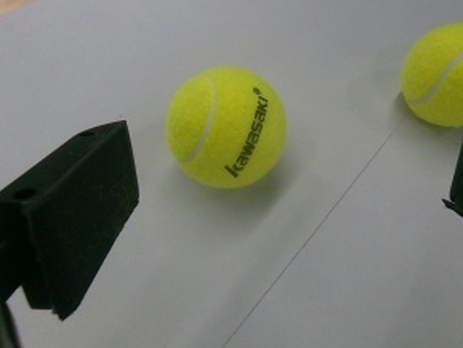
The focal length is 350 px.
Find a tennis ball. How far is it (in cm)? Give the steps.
Location: (460, 61)
Endpoints: (458, 23), (458, 125)
Apparent span = 125 - 23 = 102 px
Physical span ≈ 6.2 cm
Depth = focal length × physical span / apparent span = 350 × 6.2 / 102 = 21.3 cm
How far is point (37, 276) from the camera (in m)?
0.062
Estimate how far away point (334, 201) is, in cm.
21.2
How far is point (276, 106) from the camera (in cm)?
17.9
